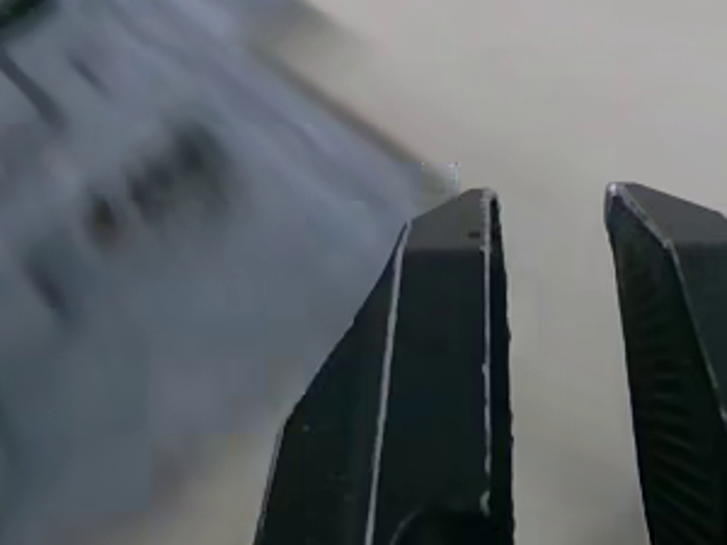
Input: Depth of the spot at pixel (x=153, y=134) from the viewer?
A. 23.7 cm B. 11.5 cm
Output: A
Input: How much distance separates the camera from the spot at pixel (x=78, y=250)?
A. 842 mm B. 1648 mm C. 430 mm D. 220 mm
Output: D
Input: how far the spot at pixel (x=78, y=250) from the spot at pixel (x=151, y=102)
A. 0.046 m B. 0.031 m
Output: A
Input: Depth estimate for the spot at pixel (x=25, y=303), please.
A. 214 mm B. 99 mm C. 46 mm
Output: A
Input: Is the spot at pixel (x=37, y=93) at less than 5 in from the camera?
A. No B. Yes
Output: A
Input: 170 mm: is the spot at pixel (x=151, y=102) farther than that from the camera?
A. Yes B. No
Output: A
